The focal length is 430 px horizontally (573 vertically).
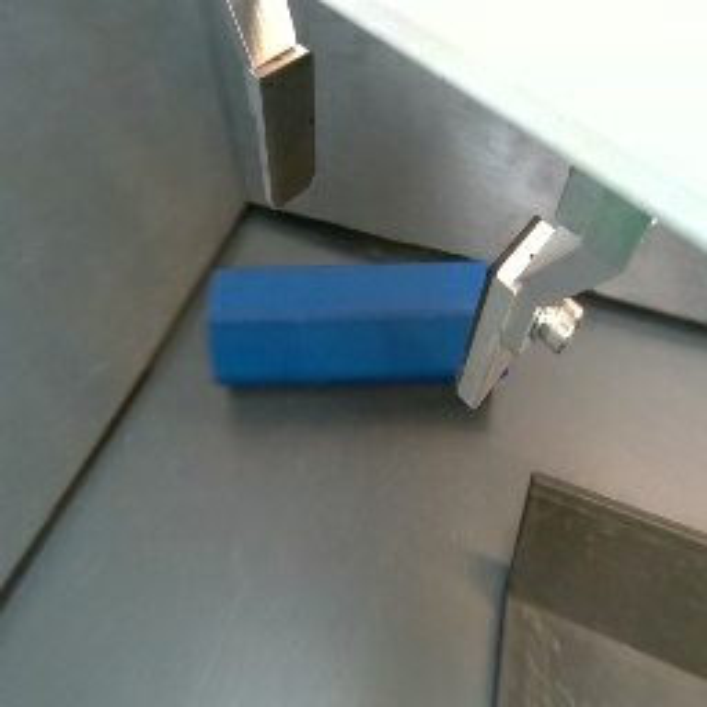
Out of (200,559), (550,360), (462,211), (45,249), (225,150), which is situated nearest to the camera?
(200,559)

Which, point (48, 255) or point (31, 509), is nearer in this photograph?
point (31, 509)

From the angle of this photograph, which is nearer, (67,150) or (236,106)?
(67,150)

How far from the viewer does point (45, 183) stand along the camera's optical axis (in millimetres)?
225

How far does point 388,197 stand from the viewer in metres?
0.285

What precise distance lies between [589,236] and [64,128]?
26.2 centimetres

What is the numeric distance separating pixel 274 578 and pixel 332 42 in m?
0.254

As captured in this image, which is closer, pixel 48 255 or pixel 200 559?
pixel 200 559

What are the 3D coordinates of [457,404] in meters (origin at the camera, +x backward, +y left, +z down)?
(-0.235, -0.061, 0.020)

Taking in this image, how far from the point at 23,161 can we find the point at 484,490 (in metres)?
0.264

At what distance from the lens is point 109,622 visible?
186 mm

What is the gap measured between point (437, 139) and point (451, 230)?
0.045 metres

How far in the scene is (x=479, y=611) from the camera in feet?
0.601

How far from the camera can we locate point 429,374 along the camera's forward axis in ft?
0.718

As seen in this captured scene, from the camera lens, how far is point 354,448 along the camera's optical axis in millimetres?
224

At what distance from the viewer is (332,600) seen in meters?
0.188

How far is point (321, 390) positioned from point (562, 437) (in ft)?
0.419

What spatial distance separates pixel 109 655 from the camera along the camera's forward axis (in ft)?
0.591

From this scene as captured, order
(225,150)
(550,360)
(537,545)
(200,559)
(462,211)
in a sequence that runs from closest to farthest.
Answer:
(537,545) < (200,559) < (550,360) < (462,211) < (225,150)

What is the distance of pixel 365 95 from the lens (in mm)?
286

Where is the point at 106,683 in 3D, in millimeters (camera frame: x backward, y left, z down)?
(-175, 98, 101)

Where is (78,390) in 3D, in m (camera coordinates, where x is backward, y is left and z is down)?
(-0.221, 0.137, 0.013)

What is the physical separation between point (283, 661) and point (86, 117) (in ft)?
0.791
